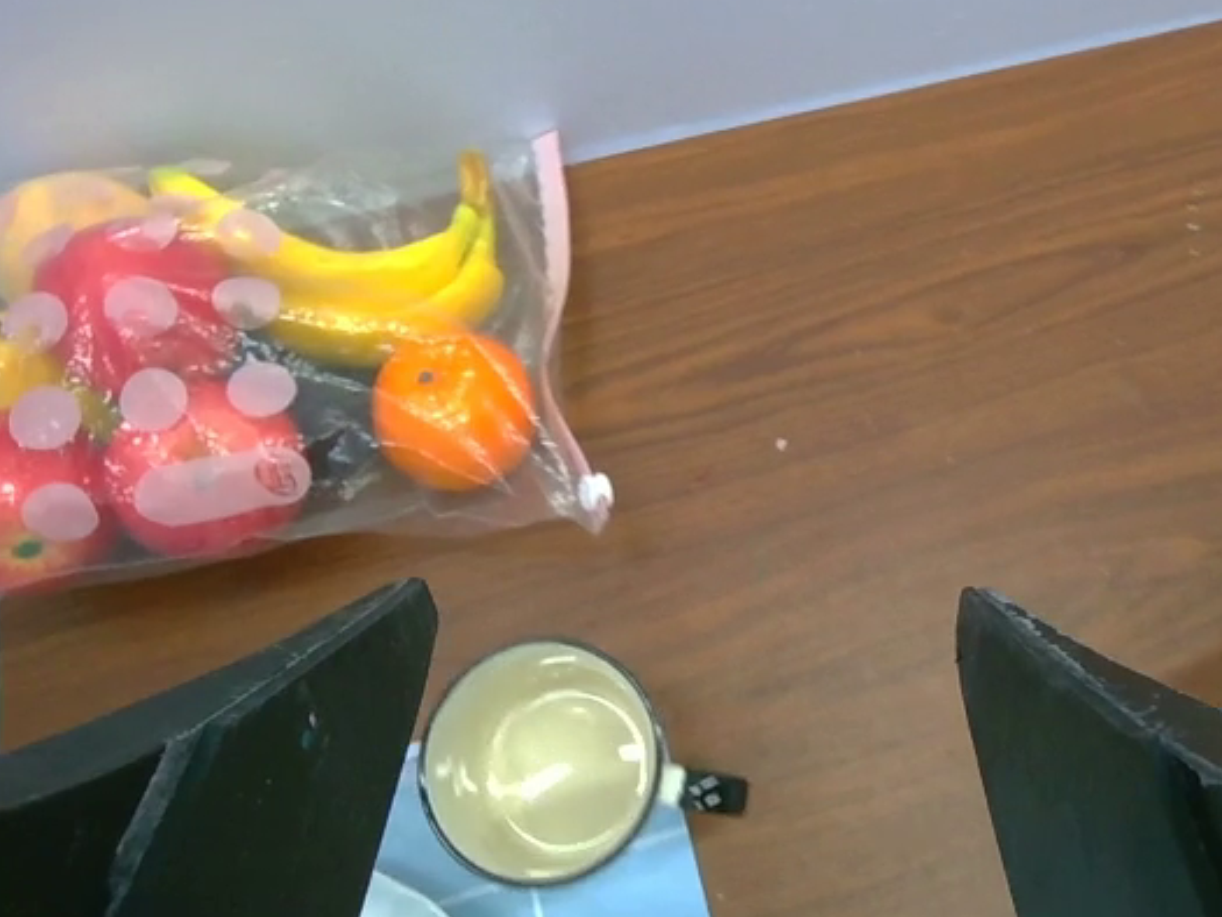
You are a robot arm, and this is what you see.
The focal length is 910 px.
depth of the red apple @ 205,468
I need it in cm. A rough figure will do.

36 centimeters

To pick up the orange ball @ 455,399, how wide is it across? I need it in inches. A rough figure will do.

3 inches

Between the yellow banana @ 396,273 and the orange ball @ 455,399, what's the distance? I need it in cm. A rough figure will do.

8 centimeters

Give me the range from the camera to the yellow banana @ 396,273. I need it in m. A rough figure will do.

0.43 meters

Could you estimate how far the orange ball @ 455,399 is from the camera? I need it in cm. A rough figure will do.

40 centimeters

